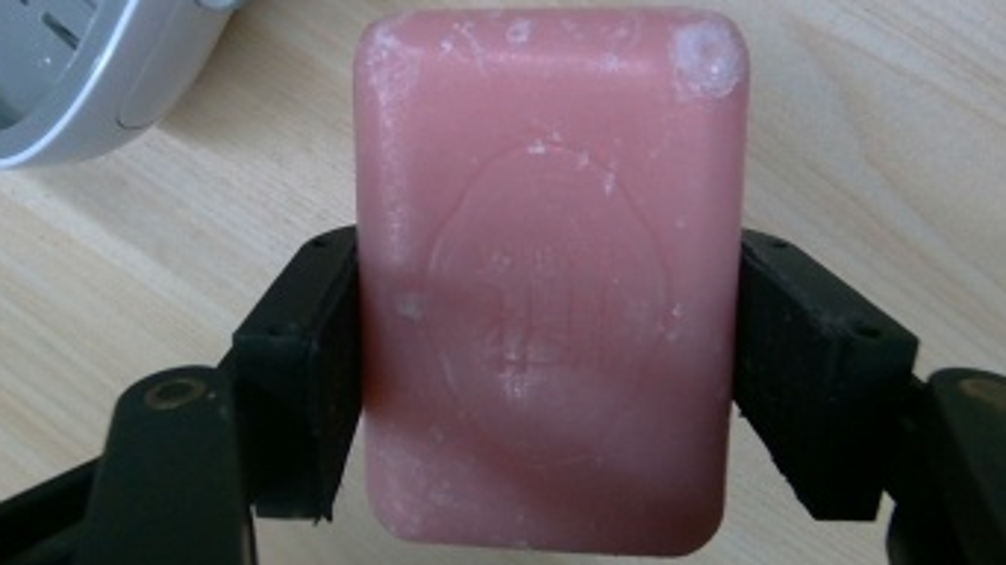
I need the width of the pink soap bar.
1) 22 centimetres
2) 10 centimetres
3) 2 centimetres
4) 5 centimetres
4
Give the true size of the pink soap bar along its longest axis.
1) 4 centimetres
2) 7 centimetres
2
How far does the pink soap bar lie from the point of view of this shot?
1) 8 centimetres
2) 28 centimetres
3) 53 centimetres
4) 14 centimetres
1
